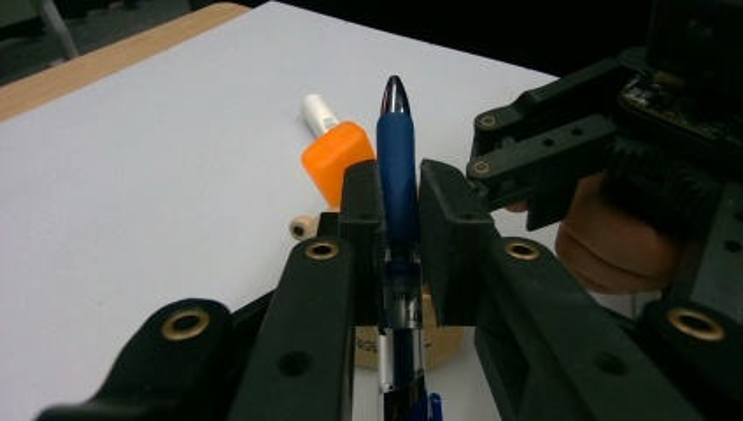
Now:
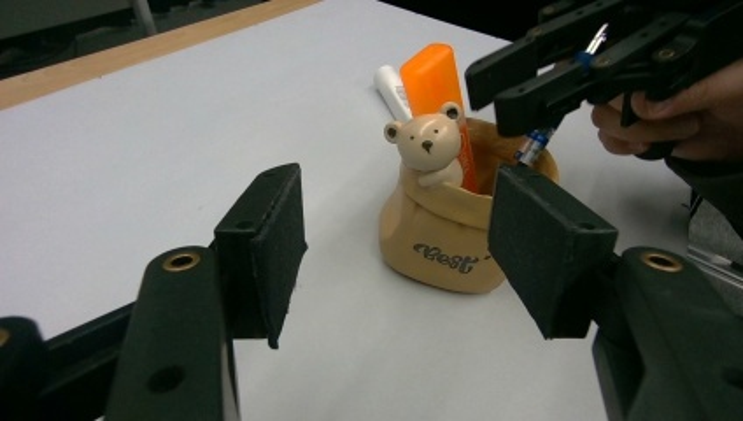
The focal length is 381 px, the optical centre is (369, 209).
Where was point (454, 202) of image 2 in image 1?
hidden
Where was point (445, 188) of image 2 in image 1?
hidden
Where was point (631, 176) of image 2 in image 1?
hidden
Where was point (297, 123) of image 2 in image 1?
[217, 174]
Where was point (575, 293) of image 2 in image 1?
on the gripper
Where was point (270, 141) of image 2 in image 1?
[186, 201]
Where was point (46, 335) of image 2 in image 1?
out of view
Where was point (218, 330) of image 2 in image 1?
on the gripper
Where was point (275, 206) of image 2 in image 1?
on the gripper
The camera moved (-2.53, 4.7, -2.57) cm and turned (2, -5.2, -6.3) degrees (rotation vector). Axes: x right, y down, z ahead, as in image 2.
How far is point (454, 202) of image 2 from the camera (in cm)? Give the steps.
Match in image 1: hidden, so can't triangulate
Estimated depth: about 17.6 cm
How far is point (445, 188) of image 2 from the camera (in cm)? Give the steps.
Match in image 1: hidden, so can't triangulate
Estimated depth: about 17.4 cm
